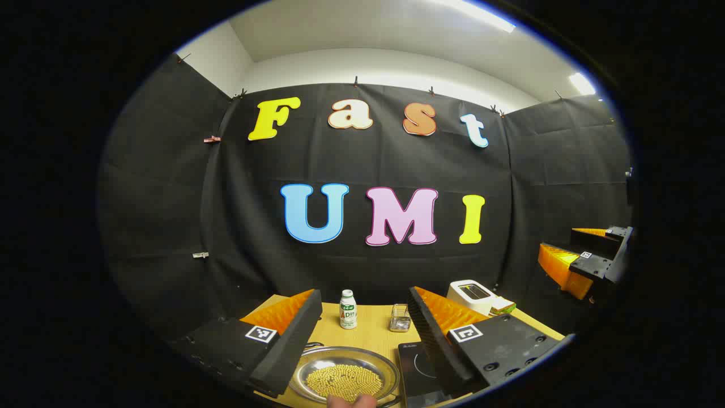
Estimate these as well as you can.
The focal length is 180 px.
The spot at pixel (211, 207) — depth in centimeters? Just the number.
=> 80.0
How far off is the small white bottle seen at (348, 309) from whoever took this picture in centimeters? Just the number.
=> 53.8
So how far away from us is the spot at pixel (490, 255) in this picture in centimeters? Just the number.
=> 81.8
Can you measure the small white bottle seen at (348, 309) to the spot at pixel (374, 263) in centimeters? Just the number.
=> 32.8
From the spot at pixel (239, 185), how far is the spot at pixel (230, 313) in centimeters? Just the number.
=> 88.8
